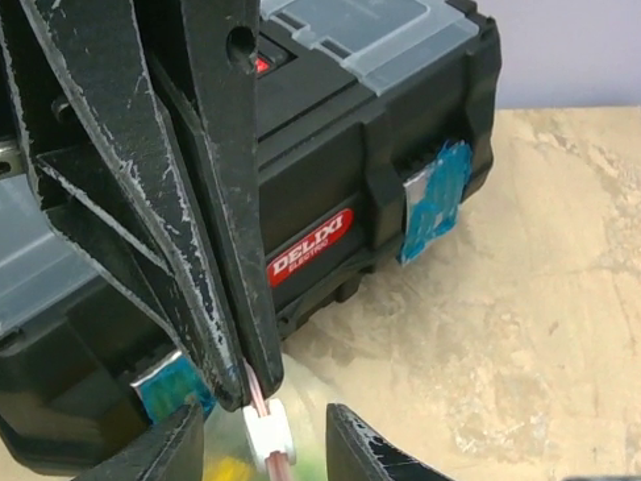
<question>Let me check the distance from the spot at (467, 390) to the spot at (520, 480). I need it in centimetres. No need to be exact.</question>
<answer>8 cm</answer>
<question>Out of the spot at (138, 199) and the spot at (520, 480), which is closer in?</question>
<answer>The spot at (138, 199)</answer>
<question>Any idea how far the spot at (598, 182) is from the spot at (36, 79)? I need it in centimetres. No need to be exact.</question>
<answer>60 cm</answer>
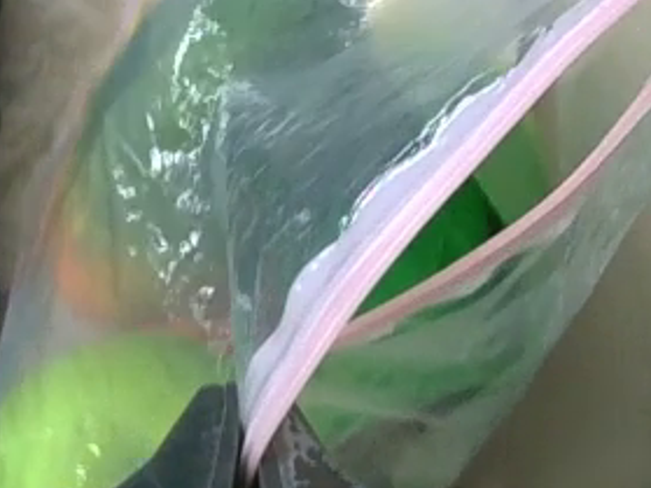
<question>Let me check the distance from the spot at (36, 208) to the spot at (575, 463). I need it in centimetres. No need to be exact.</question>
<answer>32 cm</answer>
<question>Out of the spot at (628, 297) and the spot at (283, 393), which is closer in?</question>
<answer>The spot at (283, 393)</answer>
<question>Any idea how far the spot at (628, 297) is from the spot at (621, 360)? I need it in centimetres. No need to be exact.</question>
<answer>2 cm</answer>
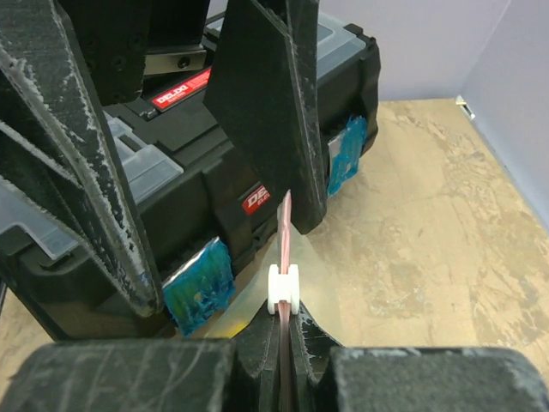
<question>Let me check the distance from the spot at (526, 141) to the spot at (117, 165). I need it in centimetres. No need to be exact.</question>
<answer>66 cm</answer>
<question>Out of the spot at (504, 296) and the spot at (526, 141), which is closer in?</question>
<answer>The spot at (504, 296)</answer>
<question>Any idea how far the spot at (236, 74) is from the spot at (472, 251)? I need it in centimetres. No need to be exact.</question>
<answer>47 cm</answer>
